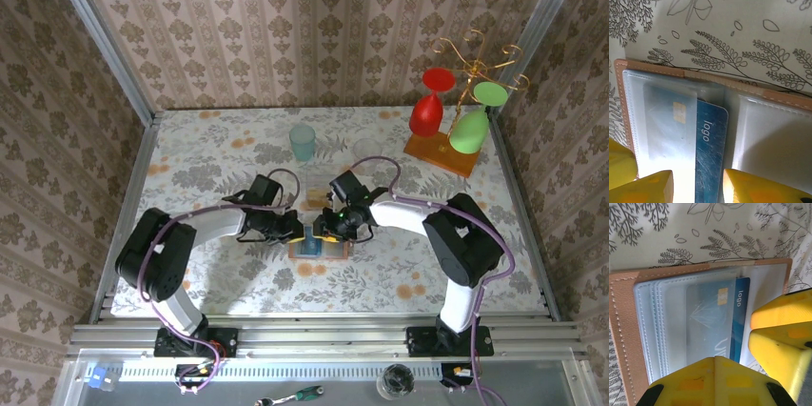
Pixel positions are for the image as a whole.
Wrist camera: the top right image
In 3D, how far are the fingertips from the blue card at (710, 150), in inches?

0.6

